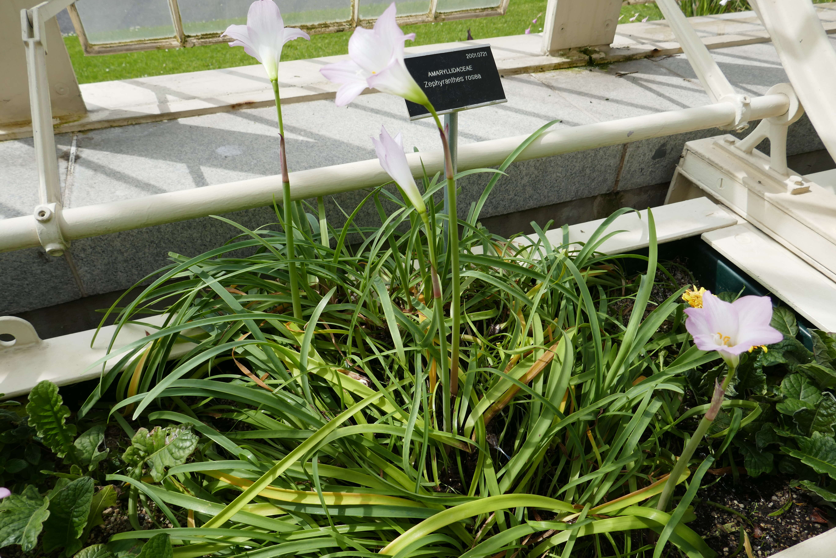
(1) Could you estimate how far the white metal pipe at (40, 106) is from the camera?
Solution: 79.8cm
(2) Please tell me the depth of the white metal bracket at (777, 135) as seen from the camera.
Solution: 94.8cm
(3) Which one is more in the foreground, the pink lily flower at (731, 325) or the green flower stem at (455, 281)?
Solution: the pink lily flower
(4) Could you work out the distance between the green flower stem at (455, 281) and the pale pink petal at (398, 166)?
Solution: 11.0cm
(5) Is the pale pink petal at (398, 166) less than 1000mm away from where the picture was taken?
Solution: yes
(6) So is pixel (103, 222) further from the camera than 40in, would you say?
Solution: no
